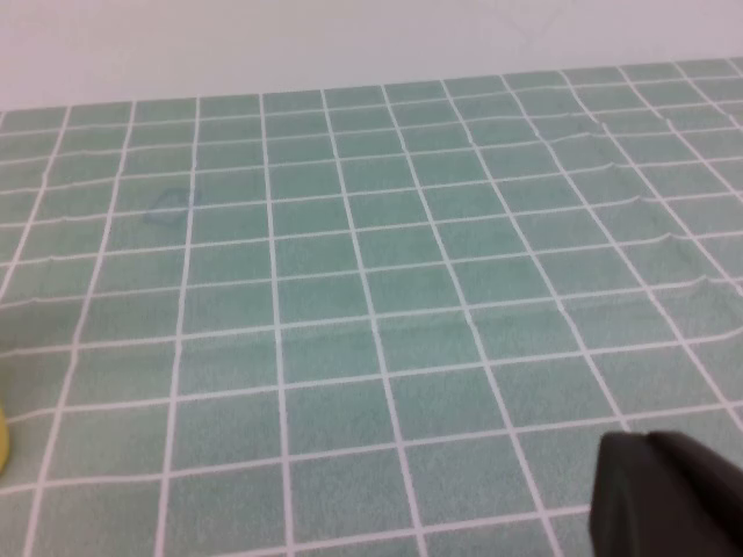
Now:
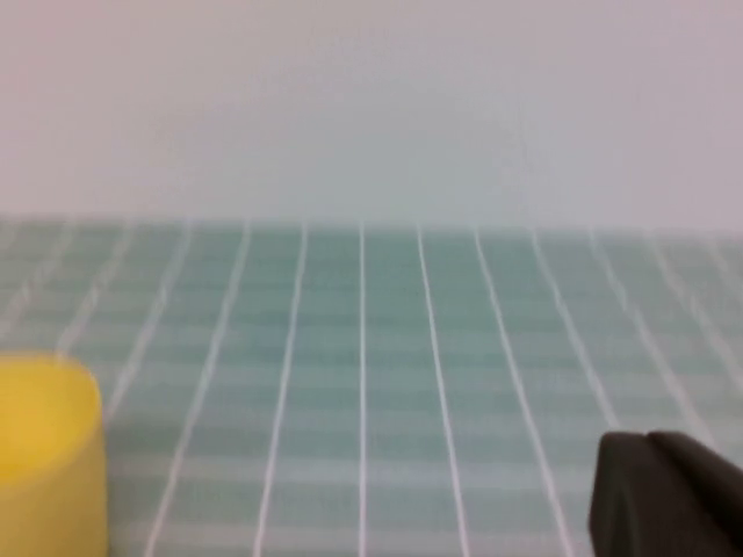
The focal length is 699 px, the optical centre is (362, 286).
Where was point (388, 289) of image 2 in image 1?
[293, 153]
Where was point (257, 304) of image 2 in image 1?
[151, 180]
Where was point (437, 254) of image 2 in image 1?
[343, 113]
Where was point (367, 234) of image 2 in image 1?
[266, 98]
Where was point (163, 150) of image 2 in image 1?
[26, 15]
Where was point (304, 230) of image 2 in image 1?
[199, 97]
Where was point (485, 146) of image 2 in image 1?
out of view
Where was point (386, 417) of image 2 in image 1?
[295, 282]
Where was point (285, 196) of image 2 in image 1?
[172, 60]
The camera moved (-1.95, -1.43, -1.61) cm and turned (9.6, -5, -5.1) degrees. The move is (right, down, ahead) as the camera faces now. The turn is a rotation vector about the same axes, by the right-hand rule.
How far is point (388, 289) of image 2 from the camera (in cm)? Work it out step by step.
In image 1: (293, 153)
Lens distortion: small
Without the rotation = (293, 153) rotated by (-9.6, 5, 5.1) degrees = (362, 269)
Parallax in x = 362 - 388 = -26 px
Pixels from centre = 362 - 362 = 0 px
Depth = (focal length × move right - pixels from centre × move ahead) / parallax = (699 × (-1.95) - 0 × (-1.61)) / (-26) = (-1363.05 - 0) / (-26) = -1363.05 / (-26) = 52.4 cm
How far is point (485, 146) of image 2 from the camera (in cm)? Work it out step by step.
In image 1: out of view, so can't triangulate
Depth by eye ≈ 57.1 cm
